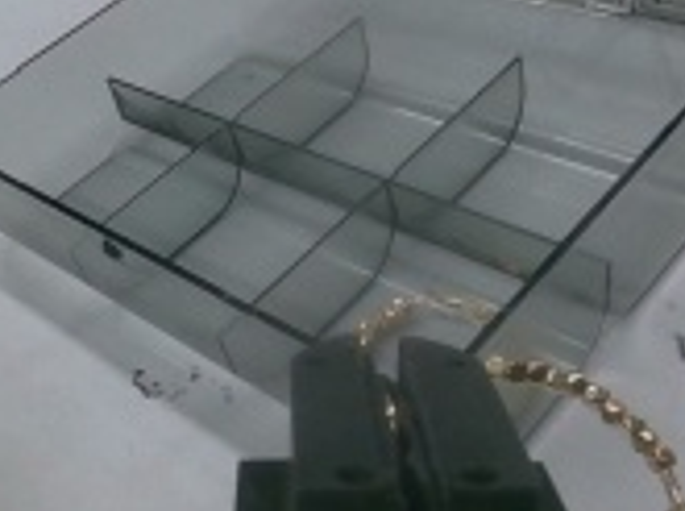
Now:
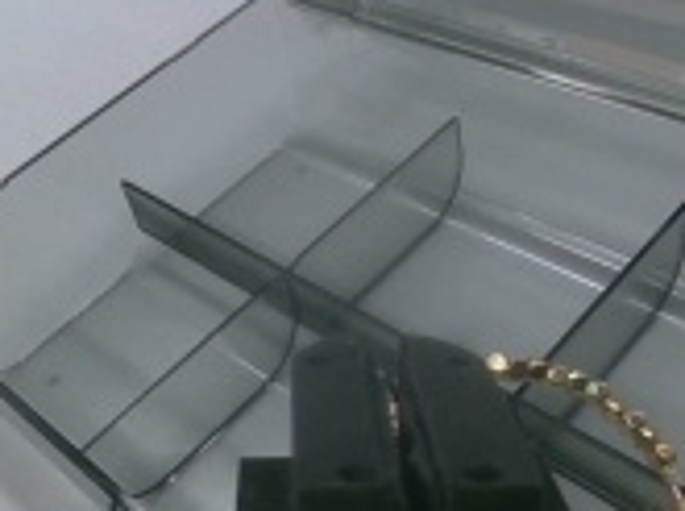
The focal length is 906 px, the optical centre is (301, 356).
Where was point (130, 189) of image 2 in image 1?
[115, 83]
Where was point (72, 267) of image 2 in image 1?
[69, 145]
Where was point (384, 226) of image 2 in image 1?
[306, 98]
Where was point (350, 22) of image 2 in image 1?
out of view
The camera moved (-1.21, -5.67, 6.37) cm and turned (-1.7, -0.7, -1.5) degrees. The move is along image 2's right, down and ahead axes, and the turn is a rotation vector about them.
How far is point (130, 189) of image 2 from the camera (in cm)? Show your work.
Match in image 1: (115, 83)
Lens distortion: small
Corrected for the turn = (115, 83) rotated by (1.7, 0.7, 1.5) degrees = (132, 49)
Shift in y = 49 - 189 = -140 px
Pixels from centre = 49 - 356 = -307 px
Depth = (focal length * move down - pixels from centre * move ahead) / shift = (906 * (-5.67) - (-307) * 6.37) / (-140) = (-5137.02 - (-1955.59)) / (-140) = -3181.43 / (-140) = 22.7 cm
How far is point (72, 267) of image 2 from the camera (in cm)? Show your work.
Match in image 1: (69, 145)
Lens distortion: small
Corrected for the turn = (69, 145) rotated by (1.7, 0.7, 1.5) degrees = (85, 111)
Shift in y = 111 - 267 = -156 px
Pixels from centre = 111 - 356 = -245 px
Depth = (focal length * move down - pixels from centre * move ahead) / shift = (906 * (-5.67) - (-245) * 6.37) / (-156) = (-5137.02 - (-1560.65)) / (-156) = -3576.37 / (-156) = 22.9 cm
